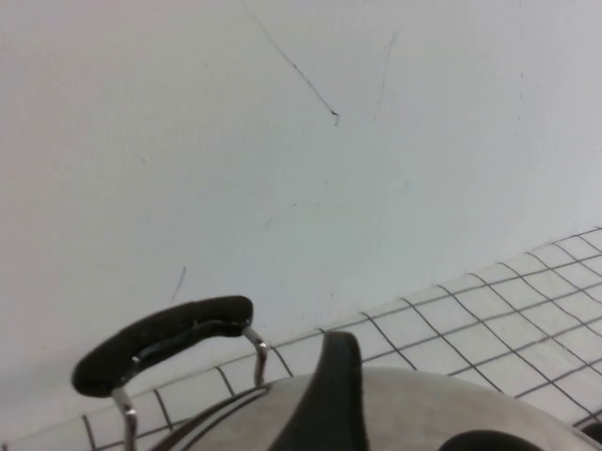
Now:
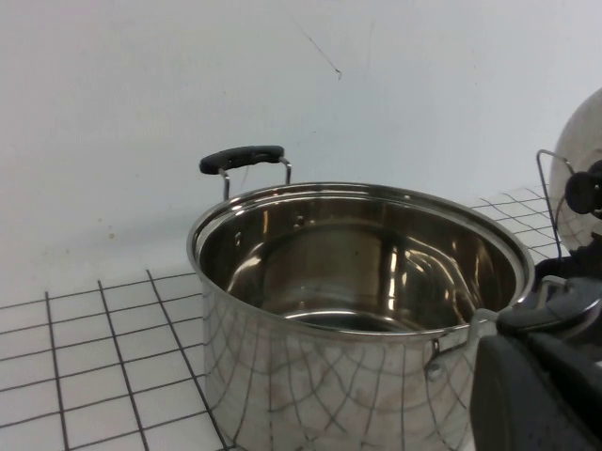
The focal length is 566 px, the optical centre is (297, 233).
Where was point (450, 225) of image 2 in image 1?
out of view
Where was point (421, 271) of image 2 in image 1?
out of view
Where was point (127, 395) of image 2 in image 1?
out of view
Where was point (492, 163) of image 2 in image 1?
[512, 233]
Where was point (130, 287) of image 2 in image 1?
out of view
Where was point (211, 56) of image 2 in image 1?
[111, 125]
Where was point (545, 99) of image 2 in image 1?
[584, 151]
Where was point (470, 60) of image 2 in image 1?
[507, 109]
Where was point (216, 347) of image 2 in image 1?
out of view
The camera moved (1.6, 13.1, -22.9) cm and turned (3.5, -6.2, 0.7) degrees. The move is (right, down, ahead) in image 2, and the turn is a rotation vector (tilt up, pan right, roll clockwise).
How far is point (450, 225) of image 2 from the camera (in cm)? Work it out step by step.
Same point in image 1: out of view, so can't triangulate
Estimated depth ≈ 45.2 cm
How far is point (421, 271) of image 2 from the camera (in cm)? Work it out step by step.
Same point in image 1: out of view, so can't triangulate
Estimated depth ≈ 47.4 cm
